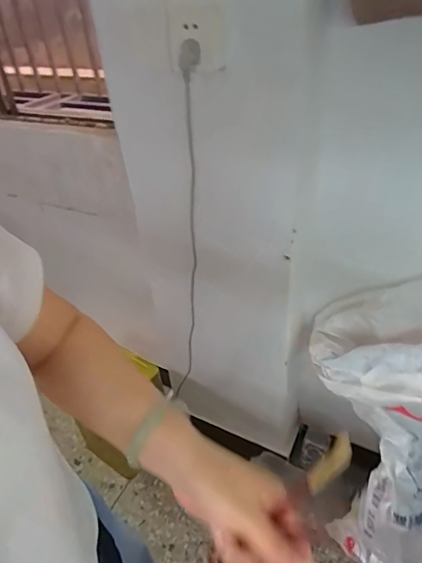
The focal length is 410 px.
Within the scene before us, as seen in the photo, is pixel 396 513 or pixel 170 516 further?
pixel 170 516

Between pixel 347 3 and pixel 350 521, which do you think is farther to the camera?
pixel 350 521

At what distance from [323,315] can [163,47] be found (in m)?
0.70

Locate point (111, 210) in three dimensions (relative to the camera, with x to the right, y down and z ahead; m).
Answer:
(-0.299, -0.214, 1.238)

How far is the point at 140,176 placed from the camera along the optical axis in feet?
3.14

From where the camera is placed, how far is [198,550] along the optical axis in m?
1.23

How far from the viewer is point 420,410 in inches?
37.33

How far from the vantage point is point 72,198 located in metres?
1.27

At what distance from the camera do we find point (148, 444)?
34.6 centimetres

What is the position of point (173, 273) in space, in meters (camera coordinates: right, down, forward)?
(-0.116, -0.026, 1.258)

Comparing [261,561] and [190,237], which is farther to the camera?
[190,237]

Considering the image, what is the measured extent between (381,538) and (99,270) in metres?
1.10

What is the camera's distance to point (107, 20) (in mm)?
732

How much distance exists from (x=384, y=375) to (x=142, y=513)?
2.990 feet

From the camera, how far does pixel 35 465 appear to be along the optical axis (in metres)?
0.27

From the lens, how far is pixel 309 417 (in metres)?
1.37

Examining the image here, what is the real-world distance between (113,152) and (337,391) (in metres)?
0.84

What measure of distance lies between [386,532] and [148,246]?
979 millimetres

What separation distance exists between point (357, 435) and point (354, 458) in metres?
0.08

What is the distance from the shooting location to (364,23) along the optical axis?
2.218 ft

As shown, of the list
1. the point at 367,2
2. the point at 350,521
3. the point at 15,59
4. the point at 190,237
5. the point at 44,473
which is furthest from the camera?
the point at 15,59

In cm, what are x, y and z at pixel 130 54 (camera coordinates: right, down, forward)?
(-14.3, -40.5, 73.4)

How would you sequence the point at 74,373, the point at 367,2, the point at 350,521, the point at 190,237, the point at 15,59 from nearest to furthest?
the point at 74,373 → the point at 367,2 → the point at 190,237 → the point at 350,521 → the point at 15,59
